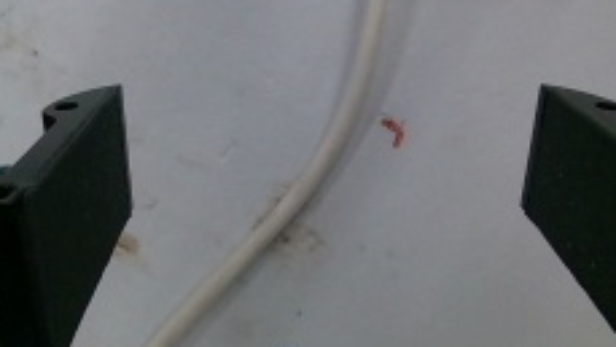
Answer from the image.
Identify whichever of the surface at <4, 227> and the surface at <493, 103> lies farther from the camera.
the surface at <493, 103>
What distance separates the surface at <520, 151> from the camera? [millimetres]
209 mm
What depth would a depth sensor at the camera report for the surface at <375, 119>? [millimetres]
210 mm
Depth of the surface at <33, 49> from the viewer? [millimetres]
214 mm
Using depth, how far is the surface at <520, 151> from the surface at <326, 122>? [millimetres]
68 mm
